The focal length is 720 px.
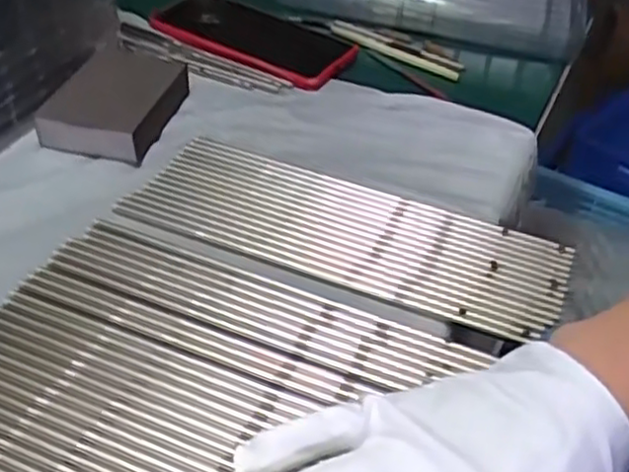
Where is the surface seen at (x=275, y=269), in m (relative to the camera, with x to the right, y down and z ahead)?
(-0.021, 0.018, 0.400)

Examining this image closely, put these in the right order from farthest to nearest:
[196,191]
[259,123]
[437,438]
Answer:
[259,123] → [196,191] → [437,438]

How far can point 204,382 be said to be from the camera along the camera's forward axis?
13.35 inches

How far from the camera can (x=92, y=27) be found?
1.653 feet

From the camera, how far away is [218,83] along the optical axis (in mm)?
541

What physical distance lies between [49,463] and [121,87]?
0.859 ft

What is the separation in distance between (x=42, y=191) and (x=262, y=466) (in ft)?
0.753

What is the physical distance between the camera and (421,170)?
1.566 ft

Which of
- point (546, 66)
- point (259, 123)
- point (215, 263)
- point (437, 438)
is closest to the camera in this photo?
point (437, 438)

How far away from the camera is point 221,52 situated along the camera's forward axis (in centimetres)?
56.2

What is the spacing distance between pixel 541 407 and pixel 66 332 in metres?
0.225

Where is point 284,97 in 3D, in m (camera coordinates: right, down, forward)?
(-0.022, -0.102, 0.530)

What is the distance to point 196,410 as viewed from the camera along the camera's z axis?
1.074ft

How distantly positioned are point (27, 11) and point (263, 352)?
25.6 cm

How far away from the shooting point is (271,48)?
0.695 m

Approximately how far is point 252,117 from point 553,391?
29.5 cm

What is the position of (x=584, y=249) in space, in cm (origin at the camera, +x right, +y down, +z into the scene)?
(33.7, 1.7, 89.3)

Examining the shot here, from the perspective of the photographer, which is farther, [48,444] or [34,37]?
[34,37]

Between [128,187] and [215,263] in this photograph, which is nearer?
[215,263]

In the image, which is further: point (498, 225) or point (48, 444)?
point (498, 225)

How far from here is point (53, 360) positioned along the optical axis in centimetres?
34.2

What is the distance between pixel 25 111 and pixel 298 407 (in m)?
0.280

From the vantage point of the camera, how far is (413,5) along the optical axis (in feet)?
2.017
